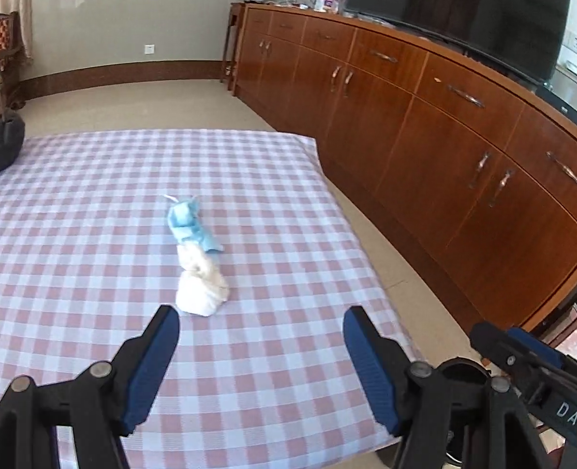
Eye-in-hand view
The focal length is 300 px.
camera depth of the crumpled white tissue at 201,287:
22.7 cm
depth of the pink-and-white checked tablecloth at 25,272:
20.9 cm
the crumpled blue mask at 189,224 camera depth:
27.4 cm
